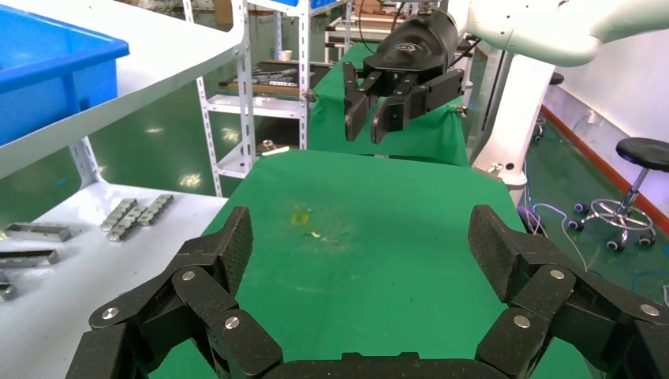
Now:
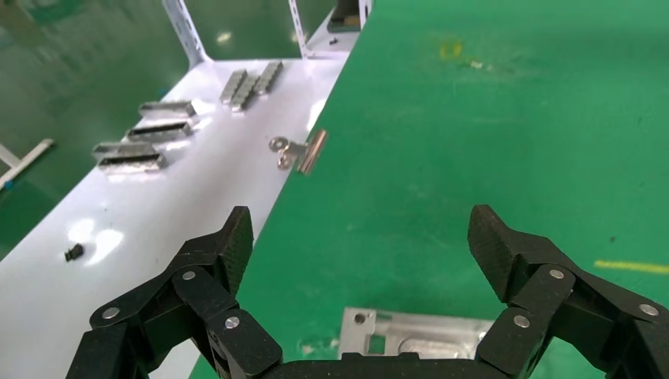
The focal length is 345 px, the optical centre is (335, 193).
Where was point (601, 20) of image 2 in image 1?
[410, 208]
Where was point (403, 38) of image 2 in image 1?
[267, 201]
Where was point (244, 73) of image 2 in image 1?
[132, 203]
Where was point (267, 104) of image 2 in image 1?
[147, 237]
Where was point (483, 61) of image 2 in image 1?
[320, 233]
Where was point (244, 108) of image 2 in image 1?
[122, 239]
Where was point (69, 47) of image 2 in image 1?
out of view
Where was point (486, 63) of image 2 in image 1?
[322, 235]
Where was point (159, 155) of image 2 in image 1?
[9, 286]
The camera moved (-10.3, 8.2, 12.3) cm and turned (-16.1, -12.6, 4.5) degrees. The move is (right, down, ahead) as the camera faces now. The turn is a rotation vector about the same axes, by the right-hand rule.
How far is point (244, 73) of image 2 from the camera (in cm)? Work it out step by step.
Same point in image 1: (132, 203)
Lens distortion: small
Corrected for the turn = (132, 203) rotated by (16.1, 12.6, -4.5) degrees = (218, 120)
Disparity in y = 120 - 73 = 47 px
Pixels from centre = 120 - 193 = -73 px
Depth = (focal length × move down - pixels from centre × move ahead) / disparity = (345 × 8.2 - (-73) × 12.3) / 47 = (2829 - (-897.9)) / 47 = 3726.9 / 47 = 79.3 cm
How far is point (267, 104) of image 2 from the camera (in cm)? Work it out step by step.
Same point in image 1: (147, 237)
Lens distortion: small
Corrected for the turn = (147, 237) rotated by (16.1, 12.6, -4.5) degrees = (236, 150)
Disparity in y = 150 - 104 = 46 px
Pixels from centre = 150 - 193 = -43 px
Depth = (focal length × move down - pixels from centre × move ahead) / disparity = (345 × 8.2 - (-43) × 12.3) / 46 = (2829 - (-528.9)) / 46 = 3357.9 / 46 = 73.0 cm
